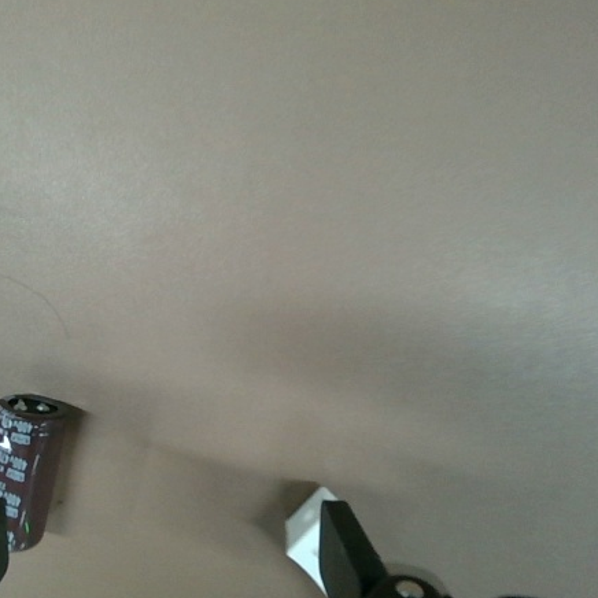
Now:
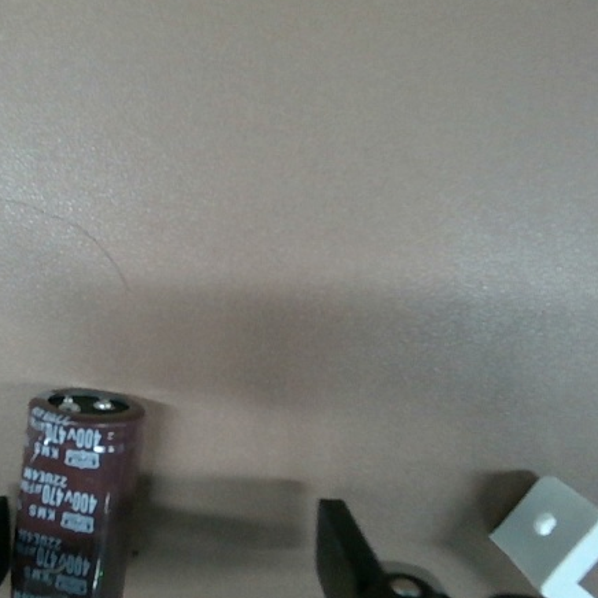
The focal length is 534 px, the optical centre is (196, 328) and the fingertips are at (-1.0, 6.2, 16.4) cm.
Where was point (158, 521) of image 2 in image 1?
[76, 483]
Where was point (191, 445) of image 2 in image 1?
[100, 438]
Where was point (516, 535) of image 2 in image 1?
[295, 521]
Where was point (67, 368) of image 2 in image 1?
[27, 381]
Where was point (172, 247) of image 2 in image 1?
[98, 314]
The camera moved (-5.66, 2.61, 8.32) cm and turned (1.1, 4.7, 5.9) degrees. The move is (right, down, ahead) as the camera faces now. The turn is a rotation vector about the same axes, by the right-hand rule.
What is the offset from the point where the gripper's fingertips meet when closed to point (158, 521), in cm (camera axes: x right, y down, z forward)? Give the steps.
Same point in image 1: (76, 483)
Lens distortion: small
Without the rotation = (76, 483) rotated by (-1.1, -4.7, -5.9) degrees = (46, 512)
Shift in x = 46 - 158 = -112 px
Pixels from centre = 46 - 196 = -150 px
Depth = (focal length * move right - pixels from centre * move ahead) / shift = (534 * (-5.66) - (-150) * 8.32) / (-112) = (-3022.44 - (-1248)) / (-112) = -1774.44 / (-112) = 15.8 cm
Right of the camera = (x - centre x) * depth / focal length = (158 - 196) * 15.8 / 534 = -1.1 cm
Down from the camera = (y - centre y) * depth / focal length = (521 - 328) * 15.8 / 534 = 5.7 cm
Offset = (right, down, depth) - fingertips = (-1.1, 5.7, 15.8) - (-1.0, 6.2, 16.4) = (-0.1, -0.5, -0.6) cm
Would the fingertips close on that exact spot? yes
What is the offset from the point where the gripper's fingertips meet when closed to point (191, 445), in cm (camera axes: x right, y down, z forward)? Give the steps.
Same point in image 1: (100, 438)
Lens distortion: small
Without the rotation = (100, 438) rotated by (-1.1, -4.7, -5.9) degrees = (66, 463)
Shift in x = 66 - 191 = -125 px
Pixels from centre = 66 - 196 = -130 px
Depth = (focal length * move right - pixels from centre * move ahead) / shift = (534 * (-5.66) - (-130) * 8.32) / (-125) = (-3022.44 - (-1081.6)) / (-125) = -1940.84 / (-125) = 15.5 cm
Right of the camera = (x - centre x) * depth / focal length = (191 - 196) * 15.5 / 534 = -0.1 cm
Down from the camera = (y - centre y) * depth / focal length = (445 - 328) * 15.5 / 534 = 3.4 cm
Offset = (right, down, depth) - fingertips = (-0.1, 3.4, 15.5) - (-1.0, 6.2, 16.4) = (0.9, -2.8, -0.9) cm
Would the fingertips close on that exact spot? no
